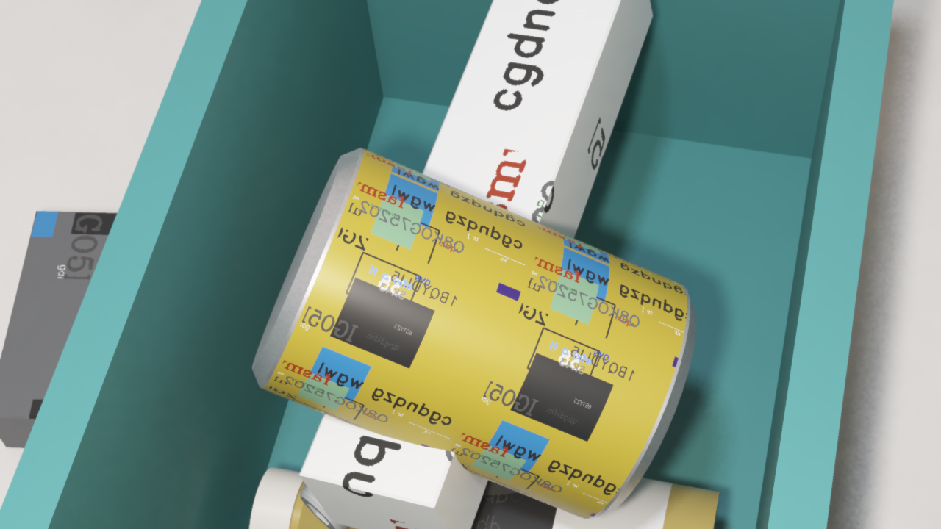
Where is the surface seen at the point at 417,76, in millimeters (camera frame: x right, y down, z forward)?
(-21, -74, 685)

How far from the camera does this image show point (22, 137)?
0.706m

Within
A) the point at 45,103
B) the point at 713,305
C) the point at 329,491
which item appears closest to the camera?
the point at 329,491

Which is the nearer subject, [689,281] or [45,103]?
[689,281]

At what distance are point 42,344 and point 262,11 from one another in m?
0.169

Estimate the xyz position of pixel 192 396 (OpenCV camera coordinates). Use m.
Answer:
(-0.084, 0.040, 0.521)

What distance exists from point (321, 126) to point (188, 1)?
154mm

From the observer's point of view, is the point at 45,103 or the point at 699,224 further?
the point at 45,103

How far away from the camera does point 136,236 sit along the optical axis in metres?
0.471

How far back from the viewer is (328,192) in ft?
1.571

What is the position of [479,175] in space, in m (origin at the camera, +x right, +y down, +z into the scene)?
(0.003, -0.027, 0.527)

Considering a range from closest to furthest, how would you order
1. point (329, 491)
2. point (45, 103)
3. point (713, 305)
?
1. point (329, 491)
2. point (713, 305)
3. point (45, 103)

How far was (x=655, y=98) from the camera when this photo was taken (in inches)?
26.08

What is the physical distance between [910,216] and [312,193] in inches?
8.99

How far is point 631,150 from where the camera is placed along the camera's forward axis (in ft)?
2.230

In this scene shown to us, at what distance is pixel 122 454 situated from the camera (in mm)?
470

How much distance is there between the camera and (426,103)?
0.698m

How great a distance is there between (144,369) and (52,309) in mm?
167

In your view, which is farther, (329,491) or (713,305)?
(713,305)

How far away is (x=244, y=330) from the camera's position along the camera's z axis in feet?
1.846

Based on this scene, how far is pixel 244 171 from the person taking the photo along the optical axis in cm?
53.6

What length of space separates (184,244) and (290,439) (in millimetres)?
147

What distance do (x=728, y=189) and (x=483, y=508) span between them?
19.6cm
